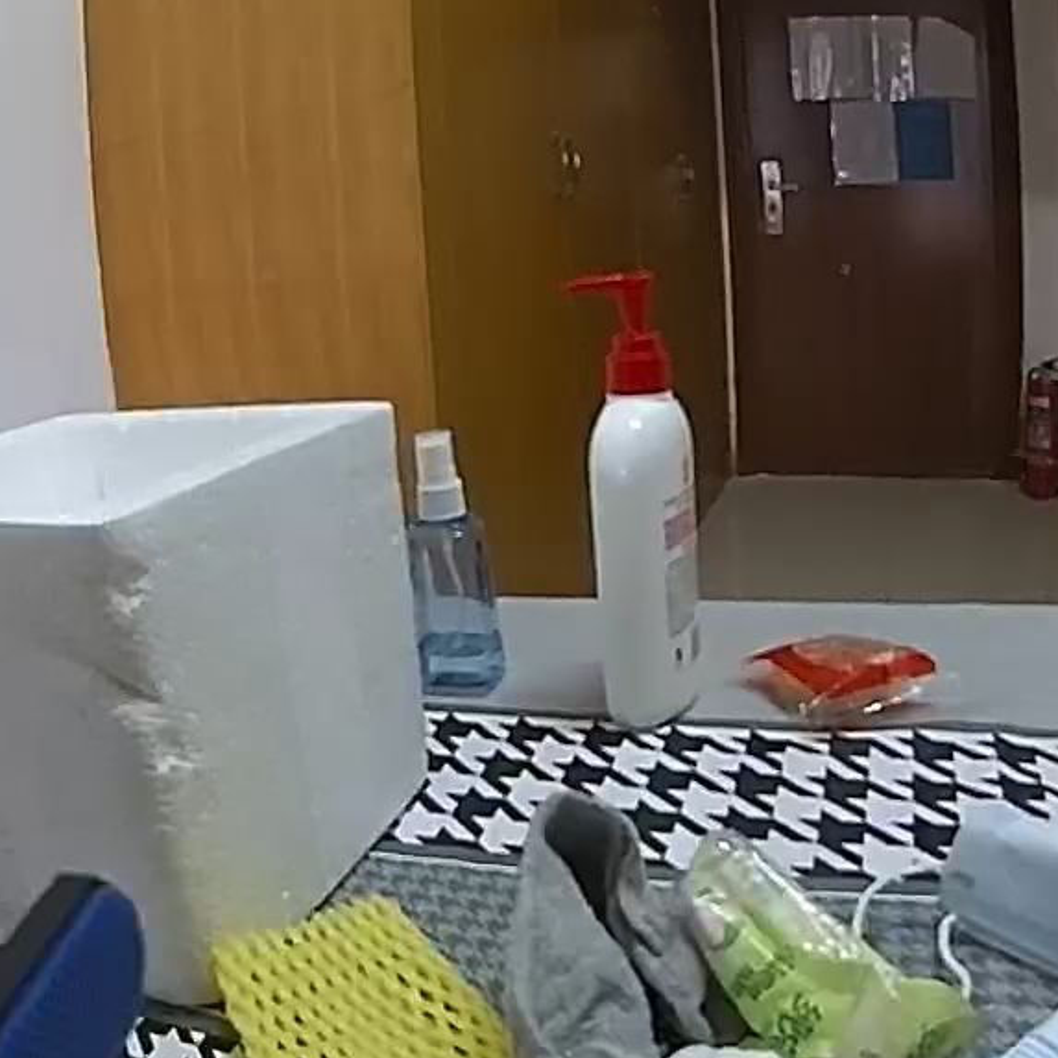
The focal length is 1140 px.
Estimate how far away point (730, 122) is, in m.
3.755
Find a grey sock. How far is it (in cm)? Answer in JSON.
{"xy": [589, 968], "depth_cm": 28.3}
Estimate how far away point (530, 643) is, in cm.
61.8
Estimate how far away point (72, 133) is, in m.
1.572
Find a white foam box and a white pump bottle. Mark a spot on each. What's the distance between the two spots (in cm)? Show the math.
White foam box: at (109, 673), depth ~ 28.9 cm
White pump bottle: at (645, 543), depth ~ 48.3 cm
Offset in the image plane ~ 15.7 cm
Depth offset = 48.3 - 28.9 = 19.4 cm
Distance = sqrt(offset in the image plane**2 + depth offset**2) = sqrt(15.7**2 + 19.4**2) = 25.0 cm
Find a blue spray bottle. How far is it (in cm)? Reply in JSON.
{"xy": [451, 580], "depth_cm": 55.0}
